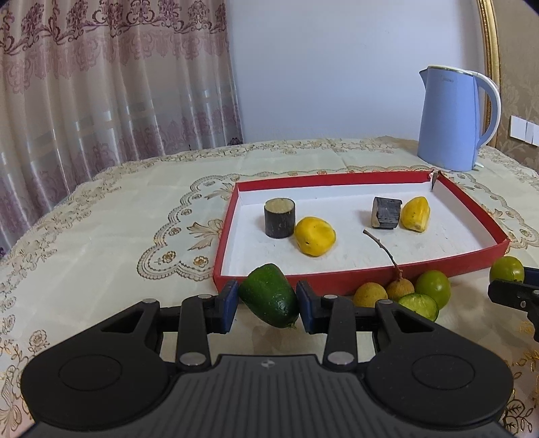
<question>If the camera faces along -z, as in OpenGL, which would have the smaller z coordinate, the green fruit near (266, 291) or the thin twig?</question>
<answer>the thin twig</answer>
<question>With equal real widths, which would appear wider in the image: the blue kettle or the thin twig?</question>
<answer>the thin twig</answer>
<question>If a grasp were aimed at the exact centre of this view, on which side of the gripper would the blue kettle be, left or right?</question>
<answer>right</answer>
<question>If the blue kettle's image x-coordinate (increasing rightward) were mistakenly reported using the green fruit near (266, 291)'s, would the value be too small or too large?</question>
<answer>too small</answer>
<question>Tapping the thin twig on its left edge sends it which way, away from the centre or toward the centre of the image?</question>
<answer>away from the centre</answer>
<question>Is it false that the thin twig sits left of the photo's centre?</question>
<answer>yes</answer>
